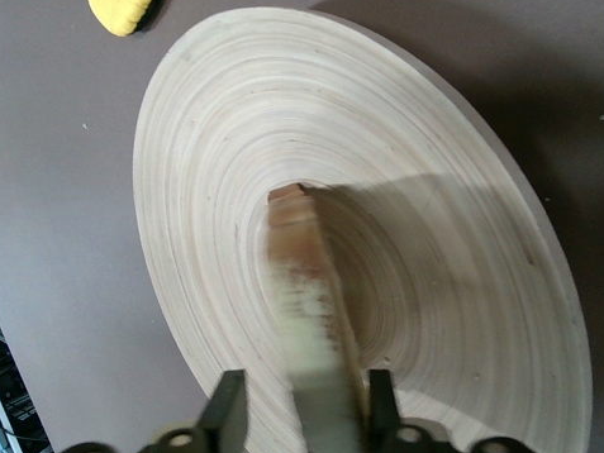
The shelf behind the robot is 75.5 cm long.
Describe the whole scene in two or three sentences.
A large, pale round plate with a pattern of concentric rings rests on a grey surface. Dark gripper jaws at the bottom edge are around a blurry object with a brown end and a pale greenish side, which is over the plate. A small part of a yellow object shows at the top left, and shadows fall across the right side.
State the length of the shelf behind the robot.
75.5 cm
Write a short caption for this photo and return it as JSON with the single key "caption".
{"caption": "A gripper holds a brown and pale object over a round, ringed plate"}
Compute the depth difference, the spot at pixel <114, 191> minus the point at <308, 303>. (in centimetres)
31.9
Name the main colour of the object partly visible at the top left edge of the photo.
Yellow
Estimate how far from the lens the spot at pixel <341, 51> is. (in centimetres)
19.5
